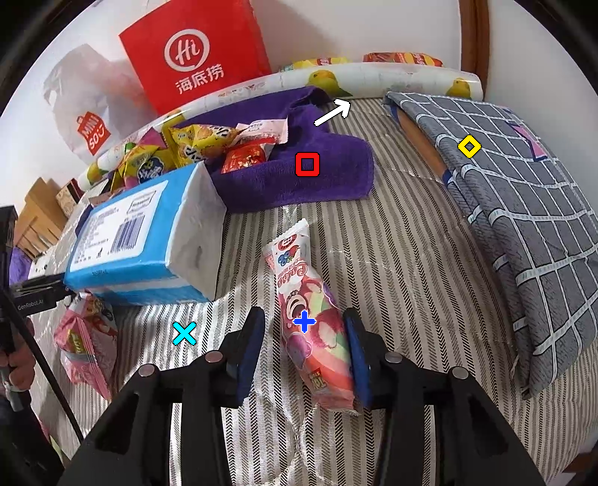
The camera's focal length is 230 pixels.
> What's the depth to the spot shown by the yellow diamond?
5.7 in
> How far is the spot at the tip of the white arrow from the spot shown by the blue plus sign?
13.1 in
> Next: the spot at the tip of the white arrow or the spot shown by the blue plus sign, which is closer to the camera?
the spot shown by the blue plus sign
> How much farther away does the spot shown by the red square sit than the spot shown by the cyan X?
0.9 in
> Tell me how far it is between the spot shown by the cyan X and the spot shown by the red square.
5.9 in
